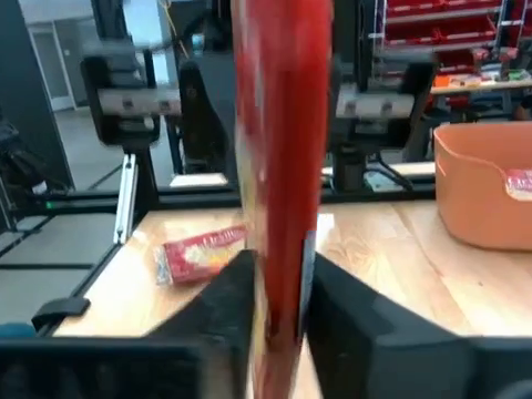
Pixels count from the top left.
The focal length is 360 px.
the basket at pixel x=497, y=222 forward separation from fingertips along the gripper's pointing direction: 27.6 cm
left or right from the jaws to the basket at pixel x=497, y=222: Right
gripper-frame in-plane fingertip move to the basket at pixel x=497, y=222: Right: 28.3 cm / down: 10.9 cm
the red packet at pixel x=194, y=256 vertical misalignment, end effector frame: Down: 16.9 cm
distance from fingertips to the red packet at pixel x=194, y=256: 35.5 cm
